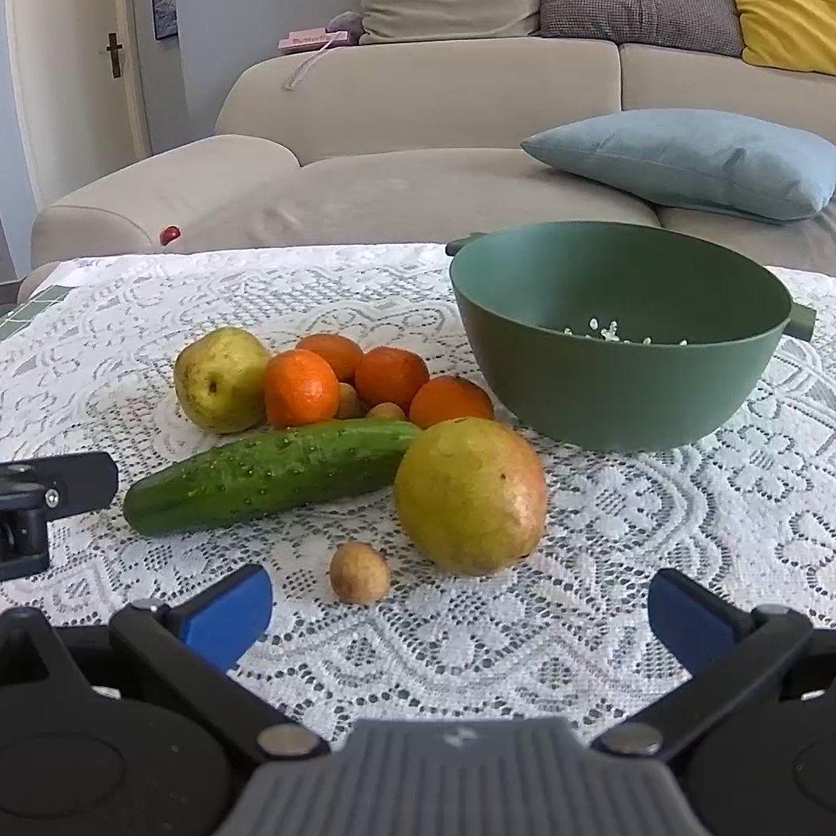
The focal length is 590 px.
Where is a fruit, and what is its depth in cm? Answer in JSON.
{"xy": [470, 495], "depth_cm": 22.1}
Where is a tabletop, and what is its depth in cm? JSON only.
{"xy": [782, 531], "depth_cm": 25.8}
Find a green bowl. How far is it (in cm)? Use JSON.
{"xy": [621, 364], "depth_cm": 24.6}
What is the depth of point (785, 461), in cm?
30.1
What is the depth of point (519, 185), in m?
0.791
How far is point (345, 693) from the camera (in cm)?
20.5
